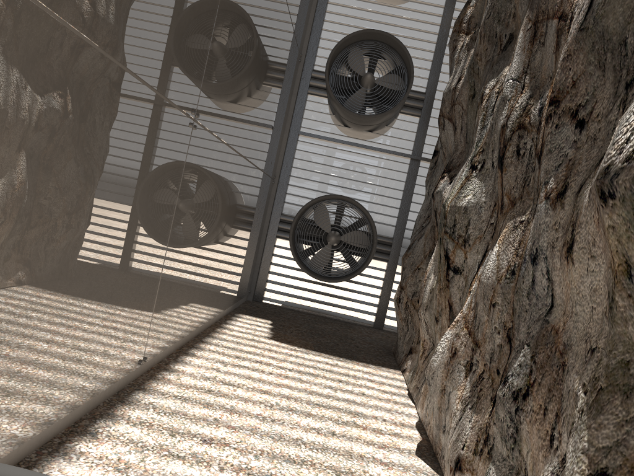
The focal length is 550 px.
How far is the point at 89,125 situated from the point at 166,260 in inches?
88.1

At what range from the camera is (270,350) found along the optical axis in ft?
24.6

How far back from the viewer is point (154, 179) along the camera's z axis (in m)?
4.51

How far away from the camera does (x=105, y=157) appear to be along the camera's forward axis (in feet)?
11.7

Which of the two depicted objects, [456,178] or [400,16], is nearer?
[456,178]

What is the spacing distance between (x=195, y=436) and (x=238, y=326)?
4299mm

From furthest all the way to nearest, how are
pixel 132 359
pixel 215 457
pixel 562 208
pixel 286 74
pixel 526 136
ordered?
pixel 286 74 → pixel 132 359 → pixel 526 136 → pixel 215 457 → pixel 562 208

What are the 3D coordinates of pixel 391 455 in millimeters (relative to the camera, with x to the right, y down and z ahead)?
(646, 1880, 4757)

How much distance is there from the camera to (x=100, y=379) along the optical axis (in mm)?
4295

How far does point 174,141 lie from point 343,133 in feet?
22.9

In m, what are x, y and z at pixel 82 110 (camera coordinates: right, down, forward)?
(-1.34, -0.73, 3.14)

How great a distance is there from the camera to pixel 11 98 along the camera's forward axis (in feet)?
8.21

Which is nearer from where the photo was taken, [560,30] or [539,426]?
[539,426]

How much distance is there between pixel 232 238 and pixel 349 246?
3.64 meters

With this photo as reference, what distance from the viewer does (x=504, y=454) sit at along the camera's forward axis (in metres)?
3.53

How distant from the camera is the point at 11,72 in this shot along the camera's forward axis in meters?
2.46

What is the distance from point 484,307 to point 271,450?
2024 mm

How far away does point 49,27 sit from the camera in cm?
266

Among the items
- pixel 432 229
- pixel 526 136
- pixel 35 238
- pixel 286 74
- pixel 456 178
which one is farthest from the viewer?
pixel 286 74

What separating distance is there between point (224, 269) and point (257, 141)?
6.71ft

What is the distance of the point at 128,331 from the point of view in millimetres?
4687

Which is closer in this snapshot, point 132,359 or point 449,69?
point 132,359

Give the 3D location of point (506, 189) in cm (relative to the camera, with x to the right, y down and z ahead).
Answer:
(159, -41, 462)
